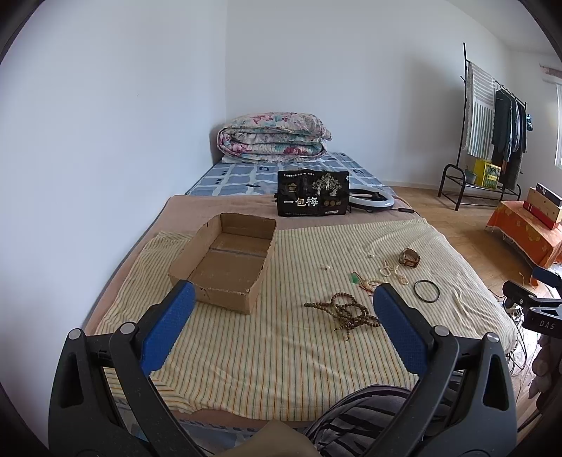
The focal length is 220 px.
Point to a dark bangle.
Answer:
(426, 291)

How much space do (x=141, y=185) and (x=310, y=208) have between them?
0.56 metres

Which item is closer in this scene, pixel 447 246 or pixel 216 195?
pixel 447 246

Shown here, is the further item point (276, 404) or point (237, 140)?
point (237, 140)

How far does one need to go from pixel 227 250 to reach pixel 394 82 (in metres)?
2.07

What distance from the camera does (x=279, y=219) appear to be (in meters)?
0.68

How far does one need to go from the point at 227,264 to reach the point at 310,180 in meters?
0.36

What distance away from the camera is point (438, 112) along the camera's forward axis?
1.60 meters

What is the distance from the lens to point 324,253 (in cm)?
52.6

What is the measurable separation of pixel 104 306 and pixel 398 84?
2.41 metres

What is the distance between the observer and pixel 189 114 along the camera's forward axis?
0.91 metres

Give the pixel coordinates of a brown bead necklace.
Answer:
[346, 311]

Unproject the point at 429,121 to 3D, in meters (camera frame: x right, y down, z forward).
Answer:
(1.510, -1.027, 1.663)

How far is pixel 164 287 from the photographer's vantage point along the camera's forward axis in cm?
40.5

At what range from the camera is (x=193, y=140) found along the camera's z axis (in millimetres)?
1003

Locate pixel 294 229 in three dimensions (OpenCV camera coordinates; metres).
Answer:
(0.039, 0.021, 0.636)

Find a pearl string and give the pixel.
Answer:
[393, 271]

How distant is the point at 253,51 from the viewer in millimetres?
1391

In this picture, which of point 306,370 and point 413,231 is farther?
point 413,231

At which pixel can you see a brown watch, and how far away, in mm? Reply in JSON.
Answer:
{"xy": [409, 257], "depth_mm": 486}

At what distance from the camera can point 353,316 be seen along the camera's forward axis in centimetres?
36.0
